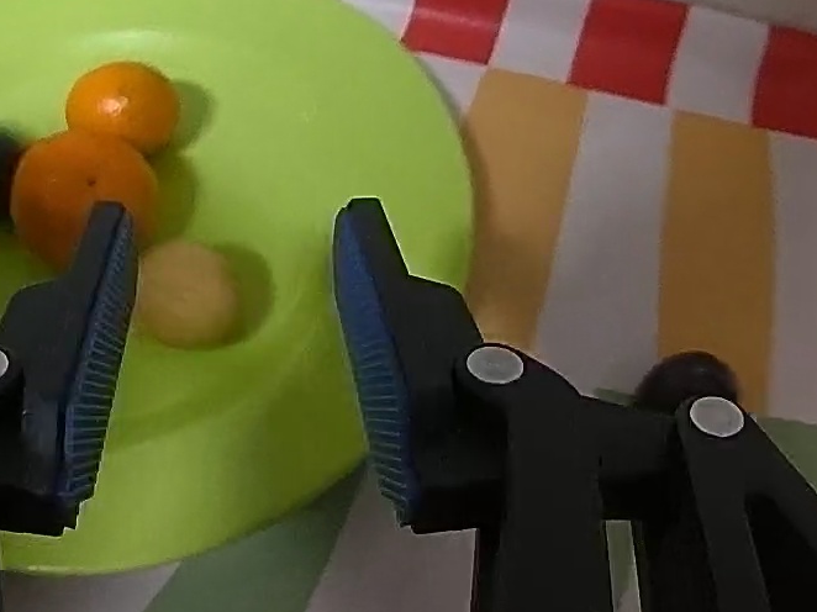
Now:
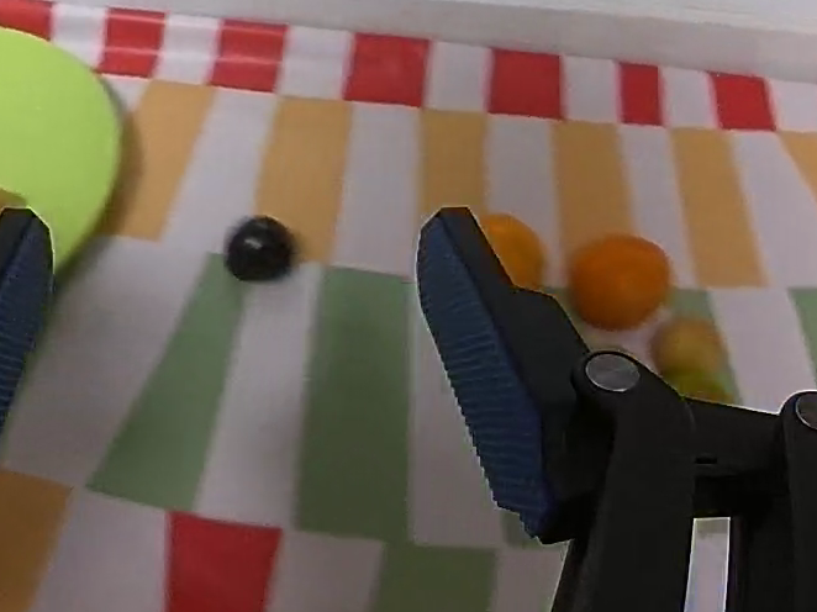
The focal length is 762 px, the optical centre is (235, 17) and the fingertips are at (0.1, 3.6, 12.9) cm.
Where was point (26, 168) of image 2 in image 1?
[304, 202]
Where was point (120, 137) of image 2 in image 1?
[463, 161]
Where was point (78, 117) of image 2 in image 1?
[384, 122]
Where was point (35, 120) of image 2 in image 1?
[316, 122]
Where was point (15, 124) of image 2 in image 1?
[285, 127]
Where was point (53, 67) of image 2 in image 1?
[342, 36]
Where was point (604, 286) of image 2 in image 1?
out of view
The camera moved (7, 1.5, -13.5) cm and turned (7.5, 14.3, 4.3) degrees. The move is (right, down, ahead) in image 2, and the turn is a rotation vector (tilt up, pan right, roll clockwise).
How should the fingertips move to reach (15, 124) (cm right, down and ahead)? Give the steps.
Match in image 1: (285, 127)
Lens distortion: small
Without the rotation = (285, 127) rotated by (-7.5, -14.3, -4.3) degrees = (104, 237)
Disparity in y = 237 − 124 = 113 px
Pixels from centre = 237 − 17 = 220 px
Depth = (focal length × move down − pixels from centre × move ahead) ÷ disparity = (762 × 1.5 − 220 × (-13.5)) ÷ 113 = (1143 − (-2970)) ÷ 113 = 4113 ÷ 113 = 36.4 cm
Right of the camera ≈ -10.9 cm
Down from the camera ≈ 5.3 cm
From the fingertips = (right, down, depth) − fingertips = (-10.9, 5.3, 36.4) − (0.1, 3.6, 12.9) = (-11.0, 1.7, 23.5) cm
Would closing now pinch that exact spot? no
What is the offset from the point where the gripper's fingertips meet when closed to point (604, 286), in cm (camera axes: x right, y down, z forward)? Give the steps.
Match in image 1: out of view, so can't triangulate
Depth ≈ 24.9 cm
Right of the camera ≈ 13.8 cm
Down from the camera ≈ 10.1 cm
From the fingertips = (right, down, depth) − fingertips = (13.8, 10.1, 24.9) − (0.1, 3.6, 12.9) = (13.7, 6.5, 12.0) cm
Would closing now pinch that exact spot? no
